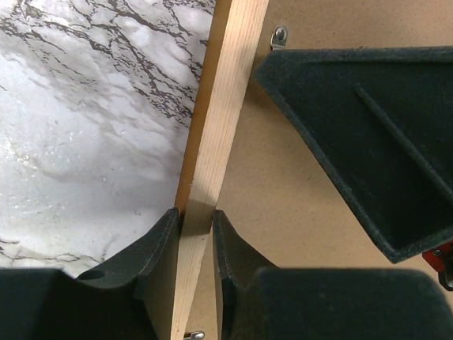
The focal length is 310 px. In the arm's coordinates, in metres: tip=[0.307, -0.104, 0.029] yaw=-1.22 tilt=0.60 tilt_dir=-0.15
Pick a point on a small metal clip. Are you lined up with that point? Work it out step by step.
Small metal clip: at (190, 338)
Spot straight below the gripper: (195, 216)
Offset right in the image ~ -0.002 m
Offset up in the image ~ -0.088 m
Image right, in the arm's axes = (cos(yaw), sin(yaw)) = (cos(-1.22), sin(-1.22)) = (0.344, -0.939)
Image up, in the arm's axes = (-sin(yaw), cos(yaw)) = (0.939, 0.344)
Move = offset right * image right + offset up * image up = -0.002 * (0.344, -0.939) + (-0.088) * (0.939, 0.344) = (-0.083, -0.028) m
Target = tip + move = (0.307, -0.104) + (-0.083, -0.028) = (0.224, -0.132) m
Length of the move = sqrt((-0.083)**2 + (-0.028)**2) = 0.088 m
Lined up (within 0.02 m)? 0.088 >= 0.02, so no
